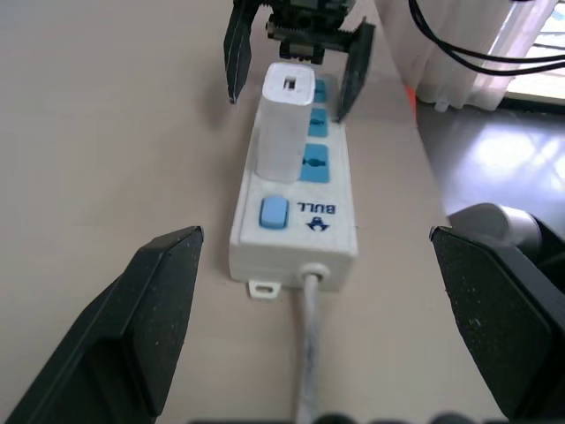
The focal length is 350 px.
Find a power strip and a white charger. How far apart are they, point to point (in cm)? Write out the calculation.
Power strip: at (296, 216), depth ~ 16.2 cm
White charger: at (287, 119), depth ~ 14.9 cm
Gap in the image plane ~ 4.2 cm
Depth gap = 16.2 - 14.9 = 1.3 cm
Distance = sqrt(gap in the image plane**2 + depth gap**2) = sqrt(4.2**2 + 1.3**2) = 4.4 cm
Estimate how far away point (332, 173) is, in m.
0.184
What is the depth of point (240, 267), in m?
0.165
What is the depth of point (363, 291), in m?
0.180
